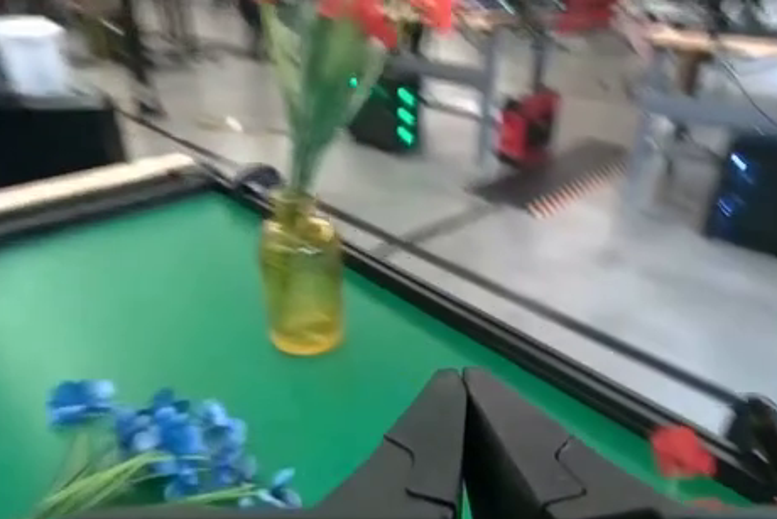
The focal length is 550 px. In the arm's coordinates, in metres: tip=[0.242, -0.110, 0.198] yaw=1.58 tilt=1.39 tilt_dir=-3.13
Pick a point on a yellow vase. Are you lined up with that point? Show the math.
Yellow vase: at (299, 239)
Going straight down, the gripper lands: below the picture
Error right in the picture ≈ -0.096 m
Error up in the picture ≈ 0.298 m
Picture right, in the arm's axes = (cos(yaw), sin(yaw)) = (cos(1.58), sin(1.58)) = (-0.009, 1.000)
Picture up, in the arm's axes = (-sin(yaw), cos(yaw)) = (-1.000, -0.009)
Move = error right * picture right + error up * picture up = -0.096 * (-0.009, 1.000) + 0.298 * (-1.000, -0.009) = (-0.297, -0.099) m
Goal = tip + move = (0.242, -0.110) + (-0.297, -0.099) = (-0.055, -0.209) m
Distance to move = sqrt((-0.297)^2 + (-0.099)^2) = 0.313 m
Lined up (within 0.02 m)? 0.313 >= 0.02, so no
